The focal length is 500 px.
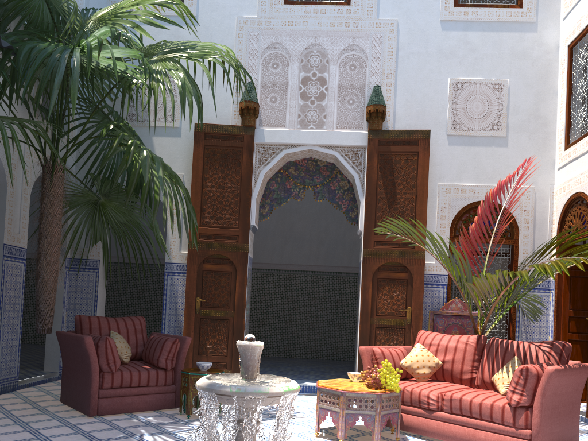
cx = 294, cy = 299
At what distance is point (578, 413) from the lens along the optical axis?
3064mm

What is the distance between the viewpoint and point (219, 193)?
188 inches

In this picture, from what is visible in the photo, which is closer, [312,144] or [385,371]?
[385,371]

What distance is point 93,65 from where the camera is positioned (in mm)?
3348

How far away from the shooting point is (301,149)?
16.0ft

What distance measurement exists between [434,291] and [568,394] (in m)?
1.96

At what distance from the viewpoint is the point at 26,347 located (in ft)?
23.5

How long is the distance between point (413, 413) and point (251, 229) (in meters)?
2.45

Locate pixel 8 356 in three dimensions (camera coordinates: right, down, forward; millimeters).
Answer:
(-2293, 458, 4045)

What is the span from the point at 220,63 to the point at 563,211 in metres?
3.22

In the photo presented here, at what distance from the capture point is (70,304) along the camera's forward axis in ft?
16.2

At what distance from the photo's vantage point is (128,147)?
11.0 ft

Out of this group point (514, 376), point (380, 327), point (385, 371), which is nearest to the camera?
point (514, 376)

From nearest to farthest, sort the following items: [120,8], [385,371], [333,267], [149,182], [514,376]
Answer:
[514,376]
[385,371]
[120,8]
[149,182]
[333,267]

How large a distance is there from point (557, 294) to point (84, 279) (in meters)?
4.48

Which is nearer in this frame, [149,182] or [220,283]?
[149,182]

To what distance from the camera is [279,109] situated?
192 inches

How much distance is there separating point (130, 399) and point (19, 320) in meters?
1.44

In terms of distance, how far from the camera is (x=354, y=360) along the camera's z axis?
24.7 feet

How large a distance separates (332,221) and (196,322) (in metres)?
3.50

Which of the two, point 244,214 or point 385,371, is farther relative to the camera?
point 244,214

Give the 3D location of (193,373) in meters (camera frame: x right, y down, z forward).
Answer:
(-0.70, 0.51, 3.47)

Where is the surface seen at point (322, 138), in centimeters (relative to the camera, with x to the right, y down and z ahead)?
(27, -155, 483)
